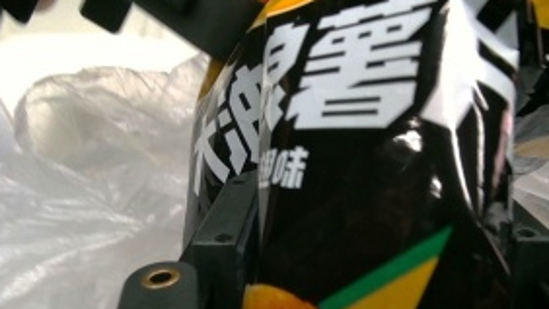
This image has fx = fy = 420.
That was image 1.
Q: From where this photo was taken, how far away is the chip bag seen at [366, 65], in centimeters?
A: 7.4 cm
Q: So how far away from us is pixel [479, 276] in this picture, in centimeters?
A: 6.0 cm
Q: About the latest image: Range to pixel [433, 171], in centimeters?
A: 6.3 cm
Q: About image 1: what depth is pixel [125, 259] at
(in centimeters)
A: 26.3 cm
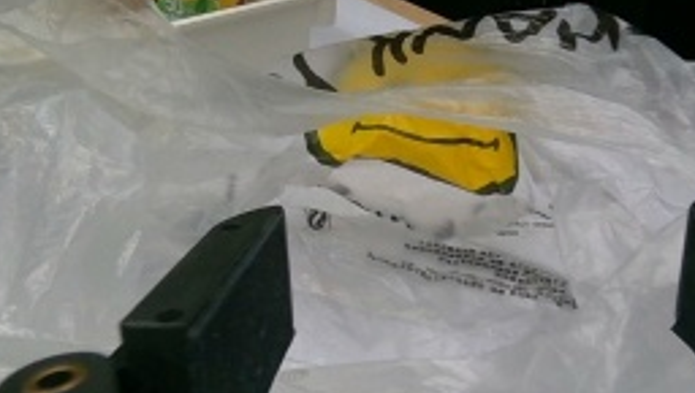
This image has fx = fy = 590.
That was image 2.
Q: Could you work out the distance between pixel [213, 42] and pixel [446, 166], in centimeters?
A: 16.0 cm
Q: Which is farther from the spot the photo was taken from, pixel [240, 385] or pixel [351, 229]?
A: pixel [351, 229]
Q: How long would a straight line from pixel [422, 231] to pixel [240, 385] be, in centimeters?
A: 19.6 cm
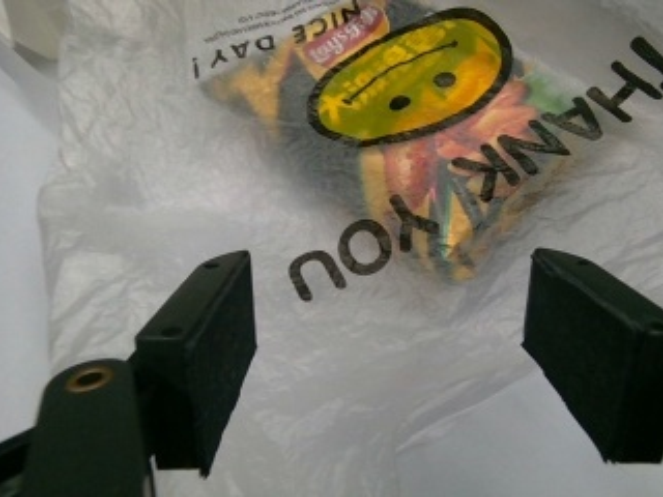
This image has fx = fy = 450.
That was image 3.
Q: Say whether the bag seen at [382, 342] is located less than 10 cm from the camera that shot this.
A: no
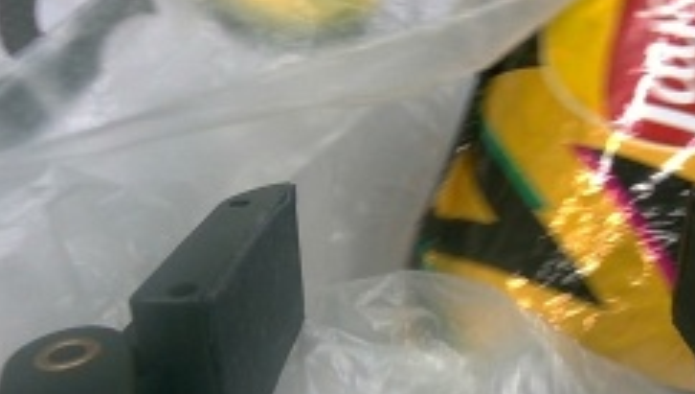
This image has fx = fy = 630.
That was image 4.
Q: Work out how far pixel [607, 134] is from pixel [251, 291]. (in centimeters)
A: 9.5 cm
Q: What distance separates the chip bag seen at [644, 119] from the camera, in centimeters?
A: 13.6 cm
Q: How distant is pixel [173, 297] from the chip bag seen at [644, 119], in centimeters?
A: 11.1 cm
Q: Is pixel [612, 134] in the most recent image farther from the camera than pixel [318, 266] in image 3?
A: no
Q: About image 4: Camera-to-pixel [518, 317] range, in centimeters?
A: 14.9 cm
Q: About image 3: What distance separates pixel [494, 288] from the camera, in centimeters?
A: 22.4 cm
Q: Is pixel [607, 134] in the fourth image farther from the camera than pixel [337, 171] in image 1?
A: yes
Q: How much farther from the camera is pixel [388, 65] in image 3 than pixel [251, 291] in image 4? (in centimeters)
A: 17.8 cm
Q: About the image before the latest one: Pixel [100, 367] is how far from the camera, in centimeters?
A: 6.8 cm
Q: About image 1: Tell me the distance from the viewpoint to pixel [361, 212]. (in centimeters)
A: 6.6 cm
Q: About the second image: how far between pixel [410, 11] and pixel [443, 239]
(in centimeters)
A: 38.9 cm
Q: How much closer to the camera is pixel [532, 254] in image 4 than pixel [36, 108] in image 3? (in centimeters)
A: 18.2 cm
